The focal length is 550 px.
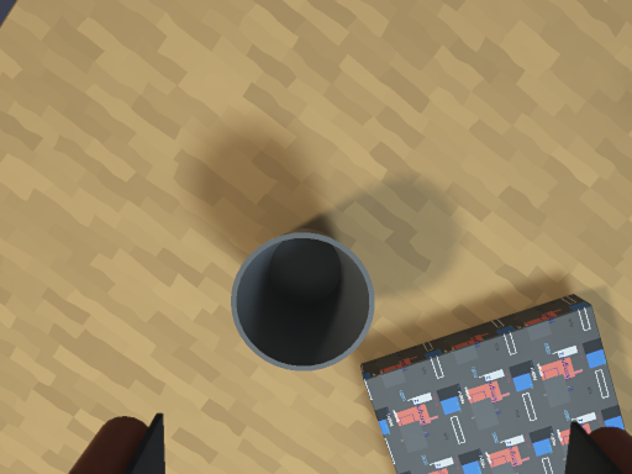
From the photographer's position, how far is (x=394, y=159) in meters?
0.370

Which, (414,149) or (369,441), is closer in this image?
(414,149)

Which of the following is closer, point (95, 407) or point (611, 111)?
point (611, 111)

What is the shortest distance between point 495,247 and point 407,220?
0.064 m

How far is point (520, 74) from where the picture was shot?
1.182 feet

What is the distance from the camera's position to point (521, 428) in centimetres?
37.6

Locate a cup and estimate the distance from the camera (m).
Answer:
(303, 300), 0.383 m

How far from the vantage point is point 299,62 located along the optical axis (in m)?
0.359

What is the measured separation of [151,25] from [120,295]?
18.3 cm

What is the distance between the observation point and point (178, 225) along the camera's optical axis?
0.378m

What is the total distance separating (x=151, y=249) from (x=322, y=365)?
0.153 metres

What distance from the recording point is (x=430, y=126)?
0.366m

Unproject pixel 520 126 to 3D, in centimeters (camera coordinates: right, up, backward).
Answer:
(13.6, 7.3, -36.6)

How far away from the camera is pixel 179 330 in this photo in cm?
39.1

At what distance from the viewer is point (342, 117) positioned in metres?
0.365

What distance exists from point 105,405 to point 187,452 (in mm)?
69

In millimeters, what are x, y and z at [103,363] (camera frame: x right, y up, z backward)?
(-153, -91, -396)
